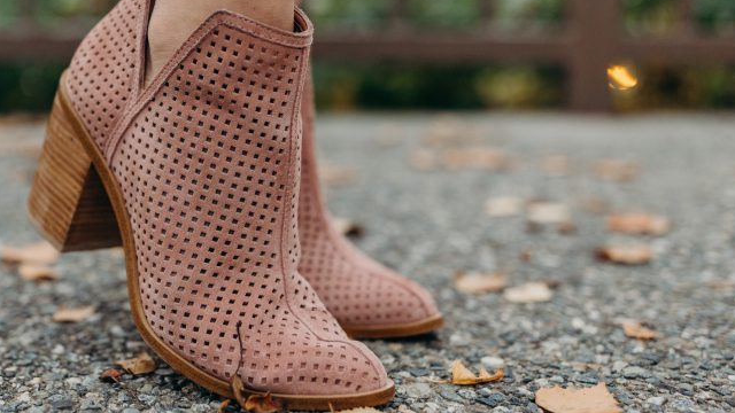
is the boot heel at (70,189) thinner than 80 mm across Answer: yes
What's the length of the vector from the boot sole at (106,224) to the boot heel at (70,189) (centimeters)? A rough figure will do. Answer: roughly 3 cm
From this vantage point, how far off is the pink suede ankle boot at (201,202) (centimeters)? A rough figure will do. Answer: It's roughly 67 cm from the lens.
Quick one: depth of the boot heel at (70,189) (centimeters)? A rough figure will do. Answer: Close to 73 cm.
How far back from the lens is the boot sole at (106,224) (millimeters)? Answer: 733 mm from the camera.
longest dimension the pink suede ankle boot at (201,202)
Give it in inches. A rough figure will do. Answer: It measures roughly 8 in.
